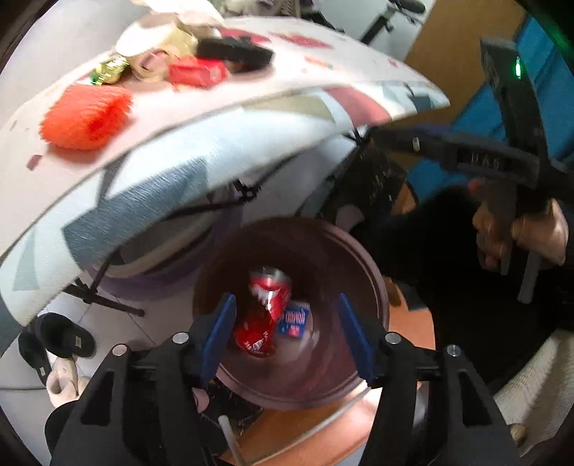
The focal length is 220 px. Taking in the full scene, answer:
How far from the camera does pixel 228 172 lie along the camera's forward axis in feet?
0.46

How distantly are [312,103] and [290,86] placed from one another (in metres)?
0.03

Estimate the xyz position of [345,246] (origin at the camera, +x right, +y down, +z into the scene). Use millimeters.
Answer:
(88, 11, 318)

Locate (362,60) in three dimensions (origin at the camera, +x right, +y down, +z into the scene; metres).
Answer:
(0.147, -0.339, 0.298)

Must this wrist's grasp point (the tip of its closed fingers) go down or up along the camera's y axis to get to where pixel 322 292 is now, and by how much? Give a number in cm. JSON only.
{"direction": "down", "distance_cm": 7.5}

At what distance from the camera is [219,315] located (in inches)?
3.73

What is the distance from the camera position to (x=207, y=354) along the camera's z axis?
0.07 metres

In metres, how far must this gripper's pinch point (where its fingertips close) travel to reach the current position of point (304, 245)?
0.24

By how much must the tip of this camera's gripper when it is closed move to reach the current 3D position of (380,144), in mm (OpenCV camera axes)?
(73, -107, 17)

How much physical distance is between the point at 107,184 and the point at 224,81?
0.489 feet

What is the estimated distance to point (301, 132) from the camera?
16.8cm

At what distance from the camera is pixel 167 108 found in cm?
14.6

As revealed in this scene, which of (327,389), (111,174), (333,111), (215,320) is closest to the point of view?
(215,320)

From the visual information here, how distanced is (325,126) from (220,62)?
122 mm

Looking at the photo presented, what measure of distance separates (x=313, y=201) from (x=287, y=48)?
0.55 m

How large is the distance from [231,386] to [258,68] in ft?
1.18

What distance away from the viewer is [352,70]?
252 mm

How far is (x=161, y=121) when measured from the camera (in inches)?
5.46

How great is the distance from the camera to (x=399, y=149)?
13.6 cm

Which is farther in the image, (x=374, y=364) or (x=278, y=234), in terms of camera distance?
(x=278, y=234)

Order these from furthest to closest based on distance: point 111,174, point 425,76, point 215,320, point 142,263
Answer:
1. point 425,76
2. point 142,263
3. point 111,174
4. point 215,320

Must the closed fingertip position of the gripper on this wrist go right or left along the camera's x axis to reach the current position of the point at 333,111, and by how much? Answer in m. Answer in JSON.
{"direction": "right", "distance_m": 0.047}

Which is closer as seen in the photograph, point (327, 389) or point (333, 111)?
point (333, 111)

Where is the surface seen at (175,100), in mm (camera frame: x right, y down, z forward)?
(-99, -124, 152)

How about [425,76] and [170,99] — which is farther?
[425,76]

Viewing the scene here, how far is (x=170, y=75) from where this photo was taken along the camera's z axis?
0.16m

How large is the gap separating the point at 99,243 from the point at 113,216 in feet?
0.07
